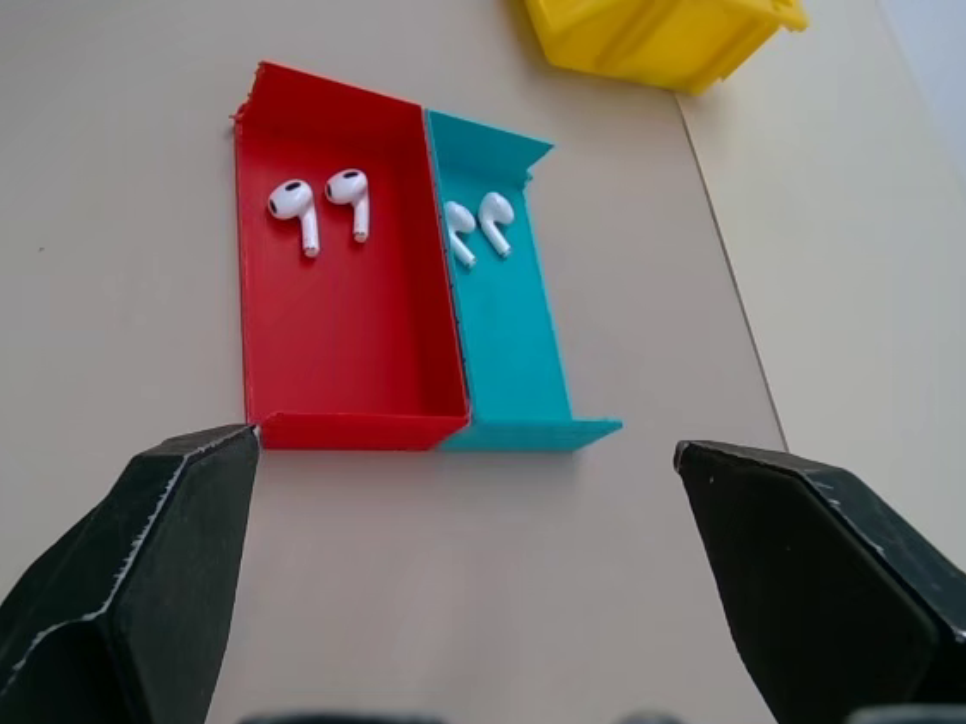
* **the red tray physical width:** 0.08 m
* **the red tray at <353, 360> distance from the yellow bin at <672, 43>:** 0.30 m
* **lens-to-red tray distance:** 0.26 m
